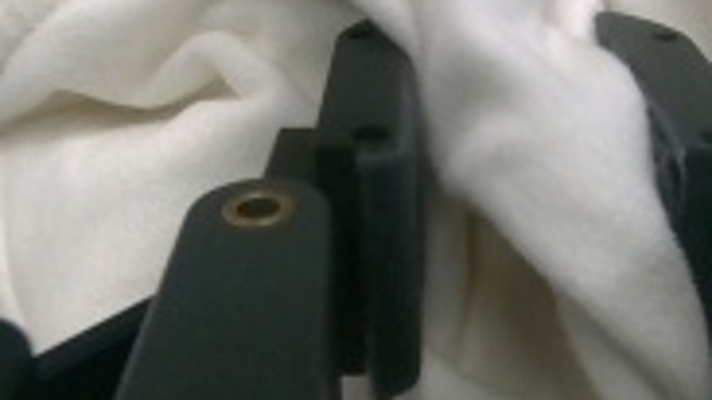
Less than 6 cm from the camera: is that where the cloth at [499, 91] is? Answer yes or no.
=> no
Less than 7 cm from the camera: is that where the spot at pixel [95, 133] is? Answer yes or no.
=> no
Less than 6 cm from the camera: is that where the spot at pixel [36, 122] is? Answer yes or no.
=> no
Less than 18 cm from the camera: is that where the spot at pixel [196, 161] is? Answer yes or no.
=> yes
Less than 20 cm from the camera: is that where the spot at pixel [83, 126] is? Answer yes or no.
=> yes
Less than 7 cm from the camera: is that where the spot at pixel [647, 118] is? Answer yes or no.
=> no
